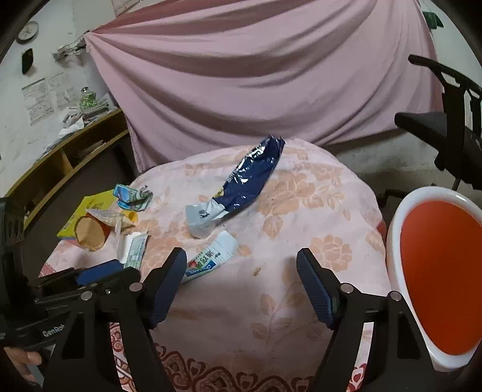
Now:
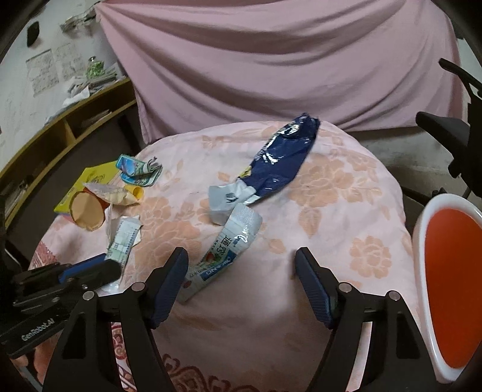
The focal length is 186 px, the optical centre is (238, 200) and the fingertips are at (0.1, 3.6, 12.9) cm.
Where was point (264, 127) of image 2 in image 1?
[237, 152]
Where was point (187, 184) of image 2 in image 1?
[174, 207]
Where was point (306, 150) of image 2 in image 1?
[271, 168]
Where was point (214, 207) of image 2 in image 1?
[191, 223]
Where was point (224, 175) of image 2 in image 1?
[203, 197]
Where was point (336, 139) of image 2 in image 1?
[302, 155]
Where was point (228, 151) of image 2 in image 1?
[206, 177]
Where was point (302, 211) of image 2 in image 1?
[266, 220]
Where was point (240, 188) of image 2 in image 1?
[211, 205]
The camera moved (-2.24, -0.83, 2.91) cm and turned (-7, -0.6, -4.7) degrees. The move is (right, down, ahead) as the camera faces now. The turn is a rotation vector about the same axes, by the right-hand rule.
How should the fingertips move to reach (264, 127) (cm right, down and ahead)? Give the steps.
Match in image 1: (237, 152)
Lens distortion: too large to triangulate
Depth ~ 20.1 cm
Right of the camera ~ 3.0 cm
Down from the camera ~ -8.5 cm
From the fingertips = (right, down, depth) - fingertips = (3.0, -8.5, 20.1) - (0.1, 3.6, 12.9) = (2.9, -12.1, 7.2) cm
Is that point where the fingertips would close? no
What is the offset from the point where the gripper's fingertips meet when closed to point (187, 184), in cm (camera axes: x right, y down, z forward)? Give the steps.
Match in image 1: (174, 207)
Lens distortion: too large to triangulate
Depth ~ 19.0 cm
Right of the camera ~ -5.4 cm
Down from the camera ~ -1.7 cm
From the fingertips = (right, down, depth) - fingertips = (-5.4, -1.7, 19.0) - (0.1, 3.6, 12.9) = (-5.5, -5.3, 6.1) cm
Is that point where the fingertips would close? no
